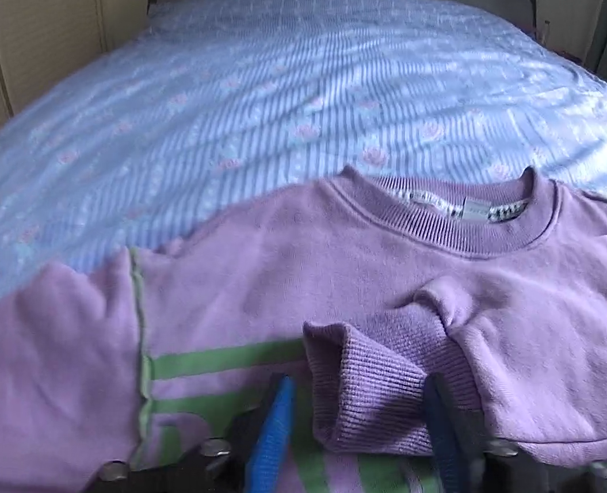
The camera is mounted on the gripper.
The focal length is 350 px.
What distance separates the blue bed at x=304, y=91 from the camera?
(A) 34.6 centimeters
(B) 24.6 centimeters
(A) 34.6 centimeters

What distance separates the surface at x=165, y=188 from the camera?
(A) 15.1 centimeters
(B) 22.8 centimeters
(B) 22.8 centimeters

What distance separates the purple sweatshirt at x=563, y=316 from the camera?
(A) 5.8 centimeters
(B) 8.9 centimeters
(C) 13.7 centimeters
(C) 13.7 centimeters

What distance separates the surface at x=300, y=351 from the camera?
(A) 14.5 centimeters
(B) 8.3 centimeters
(A) 14.5 centimeters

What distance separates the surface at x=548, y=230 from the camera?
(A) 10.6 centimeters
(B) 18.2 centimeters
(B) 18.2 centimeters

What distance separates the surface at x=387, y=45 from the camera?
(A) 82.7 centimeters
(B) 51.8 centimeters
(B) 51.8 centimeters

